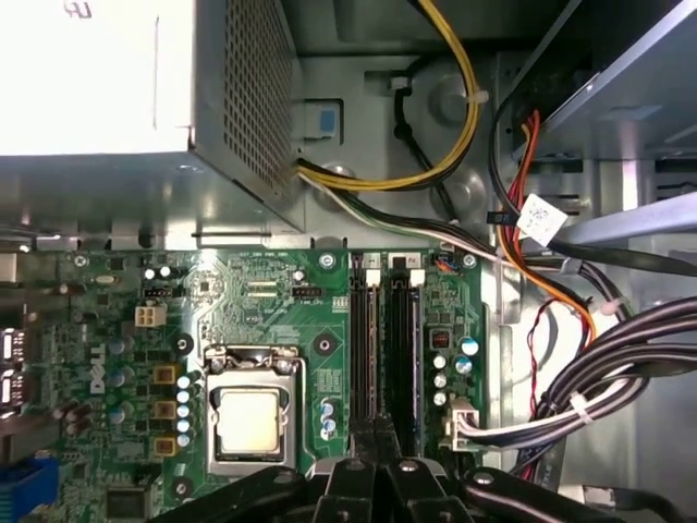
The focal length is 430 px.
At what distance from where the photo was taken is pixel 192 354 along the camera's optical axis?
0.736 ft

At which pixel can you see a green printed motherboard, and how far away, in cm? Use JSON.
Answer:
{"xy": [272, 316], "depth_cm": 22.4}

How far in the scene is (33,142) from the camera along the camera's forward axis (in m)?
0.086

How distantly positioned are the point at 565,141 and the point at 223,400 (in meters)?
0.205

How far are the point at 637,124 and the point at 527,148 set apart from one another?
0.042 meters

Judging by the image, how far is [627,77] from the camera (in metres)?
0.133

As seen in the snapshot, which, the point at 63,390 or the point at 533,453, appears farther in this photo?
the point at 63,390

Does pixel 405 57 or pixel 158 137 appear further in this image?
pixel 405 57

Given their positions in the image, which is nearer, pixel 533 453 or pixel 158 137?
pixel 158 137

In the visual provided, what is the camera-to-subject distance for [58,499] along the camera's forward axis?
0.738 ft

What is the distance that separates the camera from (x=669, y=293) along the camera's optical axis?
0.758 ft

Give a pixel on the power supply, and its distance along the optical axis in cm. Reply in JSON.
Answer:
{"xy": [98, 76], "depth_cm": 8.5}

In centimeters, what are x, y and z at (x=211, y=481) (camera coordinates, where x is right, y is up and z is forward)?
(-6.9, -11.1, 22.1)

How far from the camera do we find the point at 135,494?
0.731 ft

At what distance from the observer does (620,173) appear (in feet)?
0.738

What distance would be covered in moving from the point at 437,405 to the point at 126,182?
0.169 metres

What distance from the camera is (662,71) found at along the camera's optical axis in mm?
128

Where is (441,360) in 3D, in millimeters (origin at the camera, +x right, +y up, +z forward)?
(46, -45, 207)

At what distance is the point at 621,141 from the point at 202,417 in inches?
9.51
